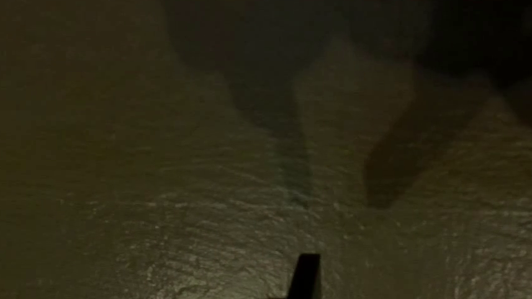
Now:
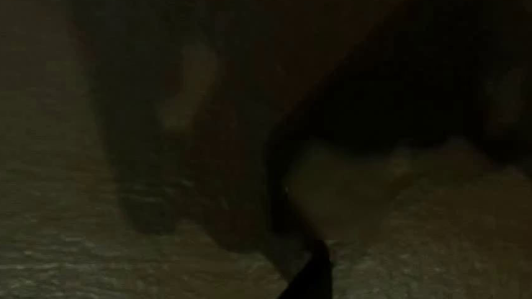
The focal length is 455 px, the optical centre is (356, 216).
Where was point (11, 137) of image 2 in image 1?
[439, 102]
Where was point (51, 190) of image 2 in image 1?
[461, 146]
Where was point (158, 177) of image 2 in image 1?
out of view
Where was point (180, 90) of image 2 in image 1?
out of view
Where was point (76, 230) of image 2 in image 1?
[474, 179]
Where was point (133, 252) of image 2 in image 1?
[517, 199]
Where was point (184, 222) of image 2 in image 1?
out of view
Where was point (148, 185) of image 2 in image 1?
out of view
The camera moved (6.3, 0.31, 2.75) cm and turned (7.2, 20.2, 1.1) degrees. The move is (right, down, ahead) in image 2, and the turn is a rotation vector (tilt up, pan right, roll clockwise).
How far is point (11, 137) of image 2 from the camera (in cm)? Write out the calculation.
Same point in image 1: (439, 102)
Lens distortion: small
Without the rotation = (439, 102) rotated by (-7.2, -20.2, -1.1) degrees = (275, 162)
Shift in x = 275 - 11 = 264 px
Pixels from centre = 275 - 356 = -81 px
Depth = (focal length * move right - pixels from centre * move ahead) / shift = (455 * 6.3 - (-81) * 2.75) / 264 = (2866.5 - (-222.75)) / 264 = 3089.25 / 264 = 11.7 cm
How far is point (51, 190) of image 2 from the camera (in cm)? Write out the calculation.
Same point in image 1: (461, 146)
Lens distortion: small
Without the rotation = (461, 146) rotated by (-7.2, -20.2, -1.1) degrees = (297, 205)
Shift in x = 297 - 51 = 246 px
Pixels from centre = 297 - 356 = -59 px
Depth = (focal length * move right - pixels from centre * move ahead) / shift = (455 * 6.3 - (-59) * 2.75) / 246 = (2866.5 - (-162.25)) / 246 = 3028.75 / 246 = 12.3 cm
